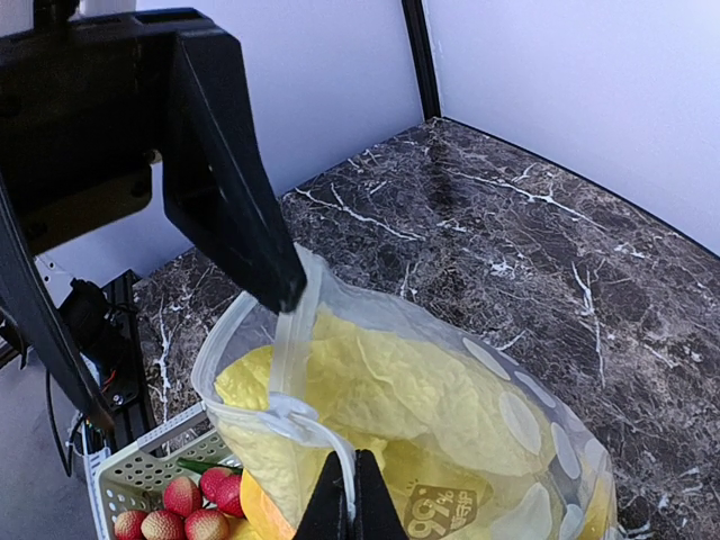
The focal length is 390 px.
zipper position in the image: (287, 411)
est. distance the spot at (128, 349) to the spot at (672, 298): 0.728 m
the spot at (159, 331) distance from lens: 0.522 m
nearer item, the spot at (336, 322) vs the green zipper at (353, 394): No green zipper visible
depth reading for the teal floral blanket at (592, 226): Can't see any teal floral blanket
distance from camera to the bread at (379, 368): Bread not found
